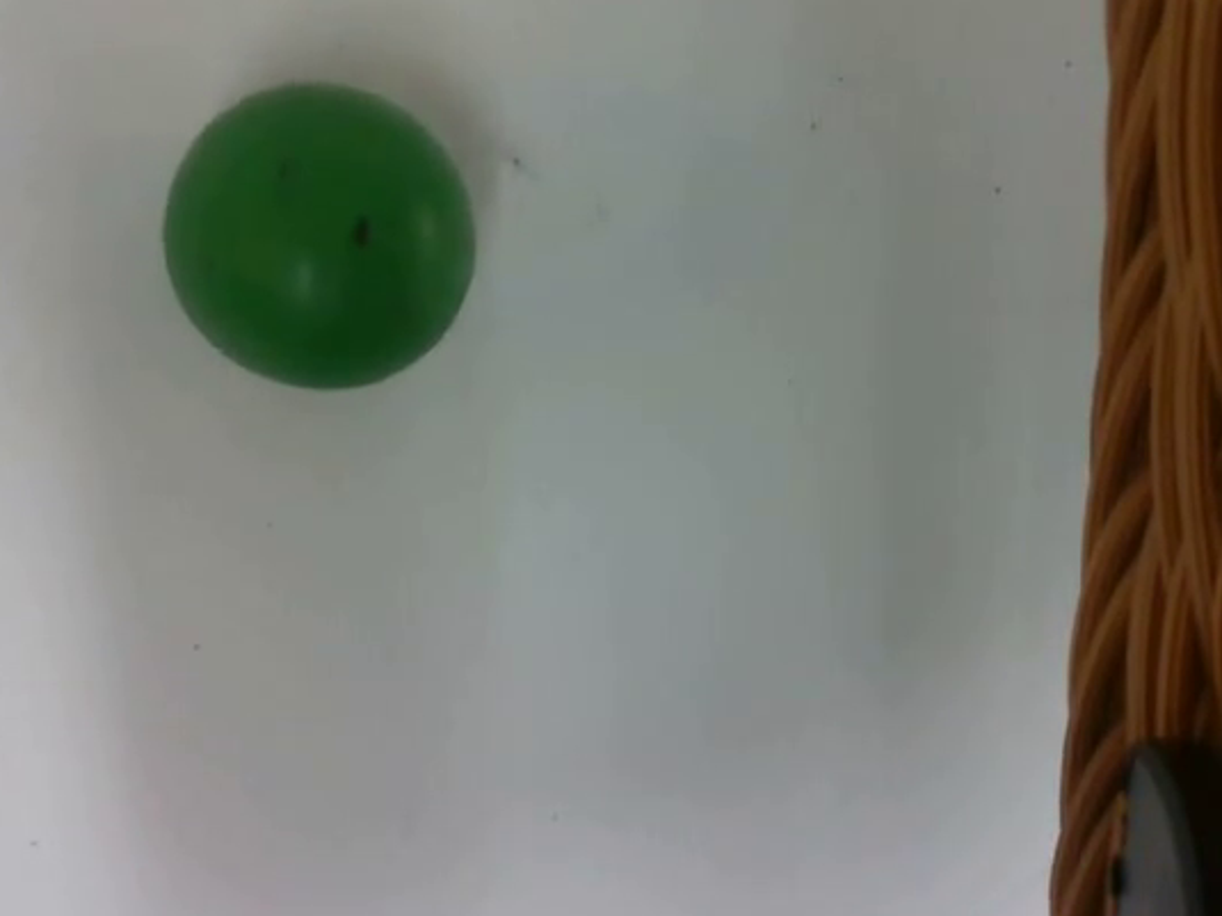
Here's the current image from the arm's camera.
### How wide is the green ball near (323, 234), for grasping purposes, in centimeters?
Approximately 4.3 centimeters

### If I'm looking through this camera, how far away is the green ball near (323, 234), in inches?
Approximately 7.6 inches

